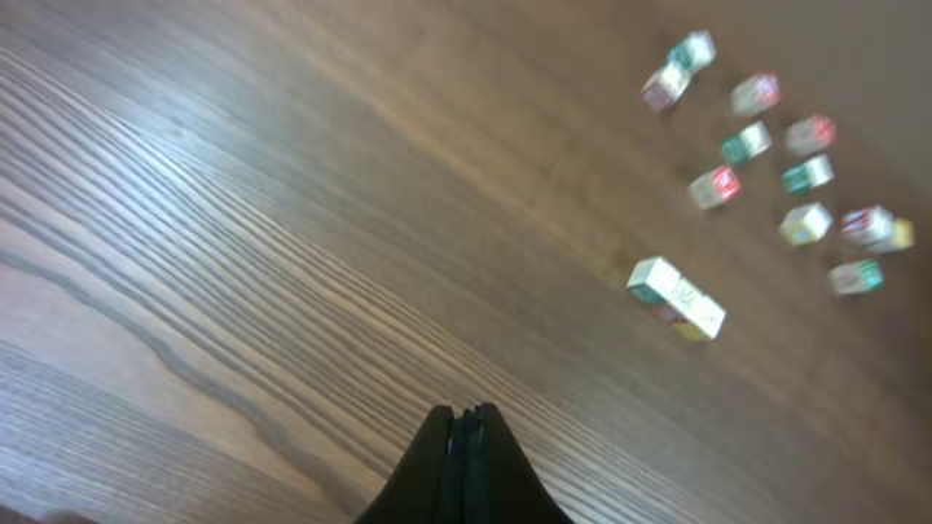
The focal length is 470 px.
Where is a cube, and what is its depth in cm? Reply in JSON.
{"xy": [804, 227], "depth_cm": 51.2}
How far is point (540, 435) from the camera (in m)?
0.383
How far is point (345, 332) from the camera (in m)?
0.346
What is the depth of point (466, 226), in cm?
39.5
